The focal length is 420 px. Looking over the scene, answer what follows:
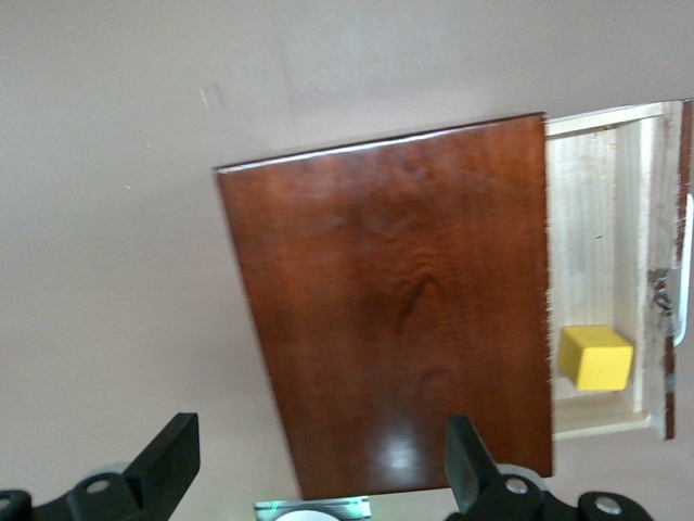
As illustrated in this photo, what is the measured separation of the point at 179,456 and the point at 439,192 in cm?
25.6

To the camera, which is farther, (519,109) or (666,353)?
(519,109)

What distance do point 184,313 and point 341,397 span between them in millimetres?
319

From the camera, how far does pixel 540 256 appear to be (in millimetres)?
337

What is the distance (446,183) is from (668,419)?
1.105 feet

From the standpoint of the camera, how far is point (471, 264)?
0.341 metres

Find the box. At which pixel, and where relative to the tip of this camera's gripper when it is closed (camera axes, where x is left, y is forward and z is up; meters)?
(401,315), offset (-0.054, 0.194, 0.020)

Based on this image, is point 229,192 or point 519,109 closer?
point 229,192

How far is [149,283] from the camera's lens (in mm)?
591

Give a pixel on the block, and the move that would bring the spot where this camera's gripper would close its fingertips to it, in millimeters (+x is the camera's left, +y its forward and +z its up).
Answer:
[595, 356], offset (-273, 281, -35)

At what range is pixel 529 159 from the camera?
0.313 metres

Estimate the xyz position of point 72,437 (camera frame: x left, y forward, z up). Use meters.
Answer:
(0.459, 0.686, -0.285)

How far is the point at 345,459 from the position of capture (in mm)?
412

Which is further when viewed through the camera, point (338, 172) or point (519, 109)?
point (519, 109)

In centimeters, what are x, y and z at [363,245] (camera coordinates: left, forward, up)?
(-1.1, 34.1, 1.6)

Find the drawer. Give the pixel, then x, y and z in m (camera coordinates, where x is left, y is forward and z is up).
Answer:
(607, 217), at (-0.323, 0.523, 0.060)

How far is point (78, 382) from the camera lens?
0.650 metres

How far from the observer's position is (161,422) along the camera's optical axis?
667mm

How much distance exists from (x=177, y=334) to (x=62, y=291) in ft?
0.573

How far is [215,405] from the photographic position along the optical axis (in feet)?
2.136
